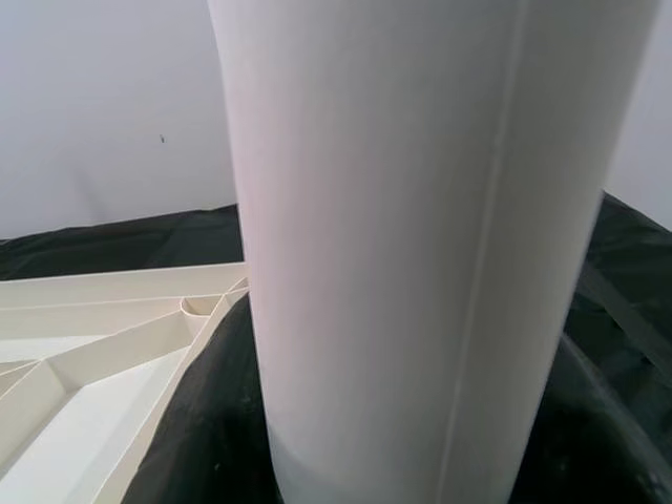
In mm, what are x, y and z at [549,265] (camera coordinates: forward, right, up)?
(54, 27, -2)

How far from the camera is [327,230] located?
0.165 ft

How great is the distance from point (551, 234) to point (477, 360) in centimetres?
1.9

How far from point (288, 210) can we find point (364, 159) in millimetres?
11

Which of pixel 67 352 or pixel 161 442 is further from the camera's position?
pixel 67 352

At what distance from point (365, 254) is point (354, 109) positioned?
16 millimetres

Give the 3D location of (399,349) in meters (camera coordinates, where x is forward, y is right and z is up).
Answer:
(0.055, 0.008, -0.013)

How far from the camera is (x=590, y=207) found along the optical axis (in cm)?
5.4

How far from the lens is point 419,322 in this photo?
0.053 metres

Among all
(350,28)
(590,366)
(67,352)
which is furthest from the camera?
(67,352)

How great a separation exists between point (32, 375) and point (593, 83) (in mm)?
339

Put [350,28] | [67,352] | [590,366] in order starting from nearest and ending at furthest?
[350,28], [590,366], [67,352]

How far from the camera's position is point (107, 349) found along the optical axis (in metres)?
0.304

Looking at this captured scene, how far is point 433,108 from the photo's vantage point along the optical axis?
0.045 metres

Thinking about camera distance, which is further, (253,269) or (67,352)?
(67,352)

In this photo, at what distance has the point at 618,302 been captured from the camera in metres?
0.319

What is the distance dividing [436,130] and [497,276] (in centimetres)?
2.0

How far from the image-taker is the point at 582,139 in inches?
1.87

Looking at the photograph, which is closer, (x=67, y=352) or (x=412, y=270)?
(x=412, y=270)

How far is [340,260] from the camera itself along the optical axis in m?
0.051

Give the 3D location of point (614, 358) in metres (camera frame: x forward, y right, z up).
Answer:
(0.261, 0.173, -0.069)

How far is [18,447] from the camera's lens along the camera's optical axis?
249mm
